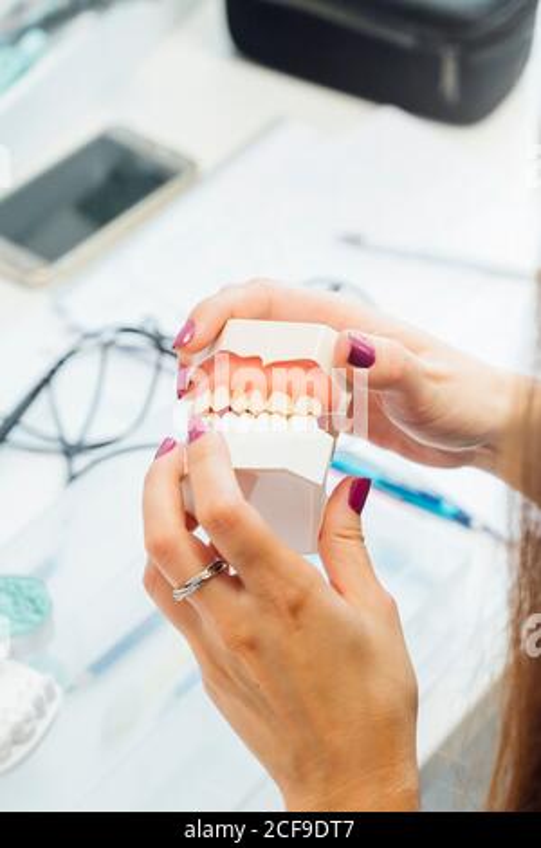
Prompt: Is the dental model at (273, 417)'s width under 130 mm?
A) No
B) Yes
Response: B) Yes

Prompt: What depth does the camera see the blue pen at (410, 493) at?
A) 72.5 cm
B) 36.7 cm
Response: A) 72.5 cm

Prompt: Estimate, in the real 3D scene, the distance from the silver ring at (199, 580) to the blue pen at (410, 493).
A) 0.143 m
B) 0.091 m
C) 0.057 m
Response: A) 0.143 m

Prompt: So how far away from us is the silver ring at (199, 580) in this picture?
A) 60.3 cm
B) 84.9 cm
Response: A) 60.3 cm

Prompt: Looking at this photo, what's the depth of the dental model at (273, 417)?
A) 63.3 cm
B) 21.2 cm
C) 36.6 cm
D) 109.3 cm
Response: A) 63.3 cm

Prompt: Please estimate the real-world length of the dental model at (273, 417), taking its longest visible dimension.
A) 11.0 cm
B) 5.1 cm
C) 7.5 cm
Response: C) 7.5 cm

